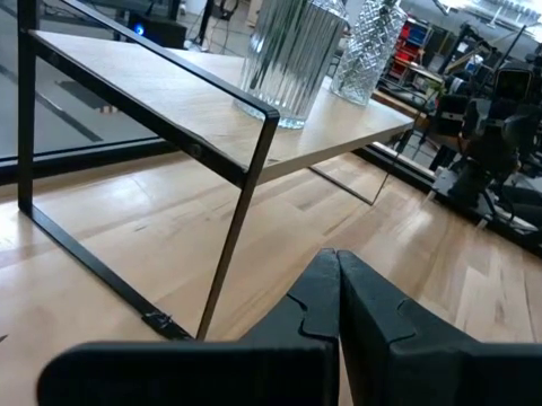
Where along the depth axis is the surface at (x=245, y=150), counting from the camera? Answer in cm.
21.5
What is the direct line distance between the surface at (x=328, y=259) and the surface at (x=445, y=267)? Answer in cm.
45.0
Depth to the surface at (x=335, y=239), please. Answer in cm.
45.7
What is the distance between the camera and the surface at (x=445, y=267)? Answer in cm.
47.9
